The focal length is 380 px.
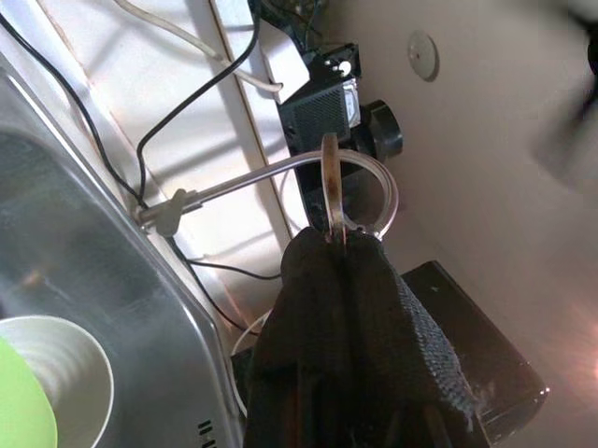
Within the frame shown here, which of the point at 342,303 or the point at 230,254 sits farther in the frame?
the point at 230,254

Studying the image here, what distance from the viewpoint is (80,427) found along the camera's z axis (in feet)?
1.301

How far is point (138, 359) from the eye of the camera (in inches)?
22.92

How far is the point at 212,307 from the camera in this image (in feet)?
2.444

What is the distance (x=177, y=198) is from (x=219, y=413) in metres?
0.326

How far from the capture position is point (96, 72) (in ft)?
1.437

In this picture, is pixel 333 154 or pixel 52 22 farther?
pixel 52 22

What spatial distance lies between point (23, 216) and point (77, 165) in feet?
0.254

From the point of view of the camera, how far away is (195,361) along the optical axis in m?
0.597

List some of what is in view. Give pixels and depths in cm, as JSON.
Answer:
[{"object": "curved faucet", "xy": [278, 168], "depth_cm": 53.9}]

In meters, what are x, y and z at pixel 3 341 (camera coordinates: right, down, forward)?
(-0.288, 0.110, 0.363)

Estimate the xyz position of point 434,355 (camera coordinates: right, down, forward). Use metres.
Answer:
(0.021, 0.021, 0.060)

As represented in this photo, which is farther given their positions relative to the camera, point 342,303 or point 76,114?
point 76,114

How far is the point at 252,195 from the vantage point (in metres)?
0.646

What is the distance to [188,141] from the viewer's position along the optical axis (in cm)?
53.8

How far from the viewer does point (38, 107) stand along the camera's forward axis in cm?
36.2

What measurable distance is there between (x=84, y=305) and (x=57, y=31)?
0.338m

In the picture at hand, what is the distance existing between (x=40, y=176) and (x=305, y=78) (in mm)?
319
